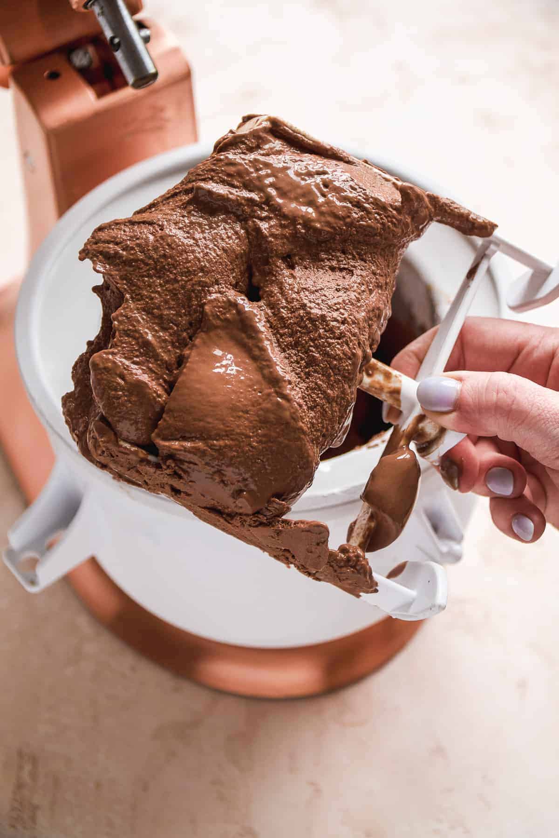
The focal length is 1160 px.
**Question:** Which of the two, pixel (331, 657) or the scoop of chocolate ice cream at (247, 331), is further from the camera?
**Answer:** Pixel (331, 657)

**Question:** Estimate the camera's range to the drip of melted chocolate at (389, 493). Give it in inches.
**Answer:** 18.0in

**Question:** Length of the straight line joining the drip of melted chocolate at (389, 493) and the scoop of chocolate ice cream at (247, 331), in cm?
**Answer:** 9.6cm

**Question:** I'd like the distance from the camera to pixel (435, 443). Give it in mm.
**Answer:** 497mm

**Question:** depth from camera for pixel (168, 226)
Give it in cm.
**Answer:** 41.3cm

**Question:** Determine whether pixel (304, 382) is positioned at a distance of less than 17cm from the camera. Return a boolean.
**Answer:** False

